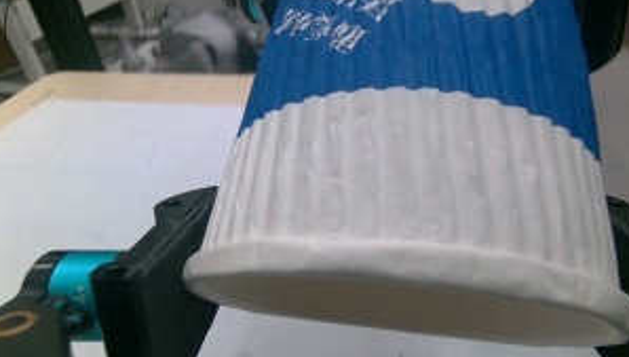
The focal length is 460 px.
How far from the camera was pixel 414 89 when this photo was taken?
0.062 m

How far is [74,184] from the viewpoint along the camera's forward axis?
377 millimetres

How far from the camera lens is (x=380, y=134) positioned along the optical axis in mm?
60

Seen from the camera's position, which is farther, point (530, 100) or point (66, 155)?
point (66, 155)

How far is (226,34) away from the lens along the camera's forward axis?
6.080ft

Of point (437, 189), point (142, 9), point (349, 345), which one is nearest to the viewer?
point (437, 189)

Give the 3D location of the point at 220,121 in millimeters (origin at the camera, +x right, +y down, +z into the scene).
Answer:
(-88, -54, 448)

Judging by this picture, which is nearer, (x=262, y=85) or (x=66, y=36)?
(x=262, y=85)

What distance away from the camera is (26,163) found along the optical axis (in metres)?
0.408

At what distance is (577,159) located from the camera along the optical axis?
0.062 m

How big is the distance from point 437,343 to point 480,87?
0.658 ft

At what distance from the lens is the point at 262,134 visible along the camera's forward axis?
7.0 centimetres

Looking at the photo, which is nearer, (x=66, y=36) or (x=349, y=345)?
(x=349, y=345)

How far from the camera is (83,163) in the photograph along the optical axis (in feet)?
1.319

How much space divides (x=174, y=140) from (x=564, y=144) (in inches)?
15.61

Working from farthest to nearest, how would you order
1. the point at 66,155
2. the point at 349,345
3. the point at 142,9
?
the point at 142,9, the point at 66,155, the point at 349,345

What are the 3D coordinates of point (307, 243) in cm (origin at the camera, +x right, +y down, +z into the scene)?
(-0.1, 0.8, 5.6)

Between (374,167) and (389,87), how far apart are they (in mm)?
12

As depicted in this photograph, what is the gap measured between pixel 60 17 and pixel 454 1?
1325 millimetres

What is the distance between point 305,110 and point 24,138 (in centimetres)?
46.5

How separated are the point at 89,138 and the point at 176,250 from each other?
0.402 m

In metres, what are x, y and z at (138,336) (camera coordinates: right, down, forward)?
(-0.029, 0.026, 0.075)

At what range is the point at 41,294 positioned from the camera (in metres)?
0.080
